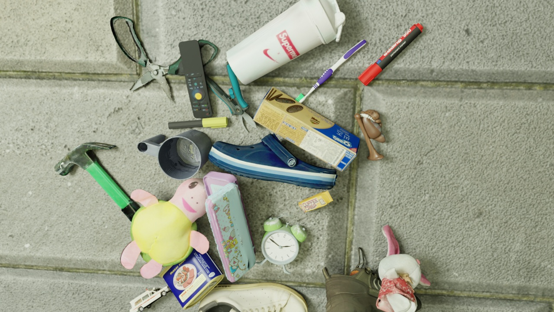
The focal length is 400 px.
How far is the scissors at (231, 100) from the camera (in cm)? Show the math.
Opposite edges: (209, 77), (252, 126)
Physical size across the line of sight ≈ 12.9 cm
Apparent size = √((252 − 209)² + (126 − 77)²) = 65 px
Distance = focal length × physical size ÷ apparent size = 400 × 12.9 ÷ 65 = 79.4 cm
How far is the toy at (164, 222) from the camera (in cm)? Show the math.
Opposite edges: (145, 191), (145, 278)
Physical size across the line of sight ≈ 17.9 cm
Apparent size = 278 − 191 = 87 px
Distance = focal length × physical size ÷ apparent size = 400 × 17.9 ÷ 87 = 82.3 cm
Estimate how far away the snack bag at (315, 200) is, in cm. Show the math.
Opposite edges: (300, 208), (331, 196)
Physical size across the line of sight ≈ 6.6 cm
Apparent size = √((331 − 300)² + (208 − 196)²) = 33 px
Distance = focal length × physical size ÷ apparent size = 400 × 6.6 ÷ 33 = 80.0 cm
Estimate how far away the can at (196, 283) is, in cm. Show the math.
Opposite edges: (172, 292), (214, 262)
Physical size across the line of sight ≈ 11.1 cm
Apparent size = √((214 − 172)² + (292 − 262)²) = 52 px
Distance = focal length × physical size ÷ apparent size = 400 × 11.1 ÷ 52 = 85.4 cm
